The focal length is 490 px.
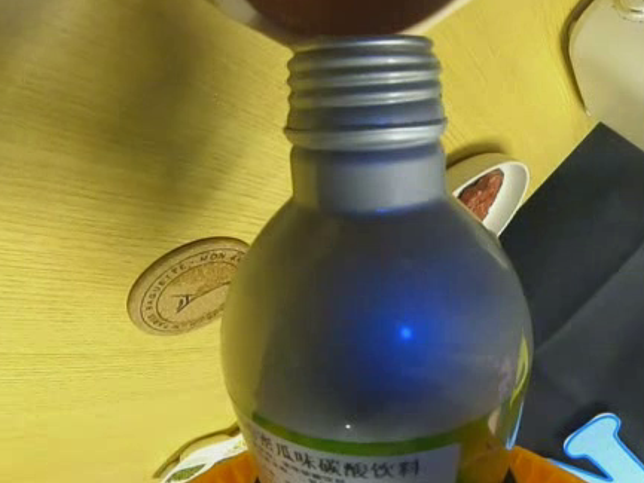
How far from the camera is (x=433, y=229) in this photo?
0.082 m

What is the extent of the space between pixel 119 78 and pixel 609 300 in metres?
0.661

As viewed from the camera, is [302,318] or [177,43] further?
[177,43]

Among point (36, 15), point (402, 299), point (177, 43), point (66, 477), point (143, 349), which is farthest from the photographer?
point (66, 477)

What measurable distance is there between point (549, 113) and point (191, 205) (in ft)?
1.233

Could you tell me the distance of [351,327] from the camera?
0.076 meters

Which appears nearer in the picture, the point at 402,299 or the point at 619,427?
the point at 402,299

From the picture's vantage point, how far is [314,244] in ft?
0.270

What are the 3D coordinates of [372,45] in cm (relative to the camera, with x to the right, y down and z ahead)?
(0.7, -3.7, 7.4)

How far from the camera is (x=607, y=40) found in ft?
0.993

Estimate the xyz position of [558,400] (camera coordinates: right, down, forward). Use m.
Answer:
(0.341, 0.270, 0.619)

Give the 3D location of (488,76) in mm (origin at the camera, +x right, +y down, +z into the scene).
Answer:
(128, -153, 352)

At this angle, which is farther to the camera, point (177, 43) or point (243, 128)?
point (243, 128)

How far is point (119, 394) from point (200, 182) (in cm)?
23.0

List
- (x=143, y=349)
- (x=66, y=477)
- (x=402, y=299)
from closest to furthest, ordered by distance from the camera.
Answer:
(x=402, y=299) → (x=143, y=349) → (x=66, y=477)

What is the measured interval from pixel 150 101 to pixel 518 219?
0.588m

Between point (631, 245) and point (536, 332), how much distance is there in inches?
7.93

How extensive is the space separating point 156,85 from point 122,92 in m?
0.017

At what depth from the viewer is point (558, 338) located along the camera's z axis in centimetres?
63.0

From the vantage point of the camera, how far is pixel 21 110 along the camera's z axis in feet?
0.591

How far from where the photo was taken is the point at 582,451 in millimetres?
591

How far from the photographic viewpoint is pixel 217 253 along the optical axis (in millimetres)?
316

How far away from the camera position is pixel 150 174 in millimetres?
247
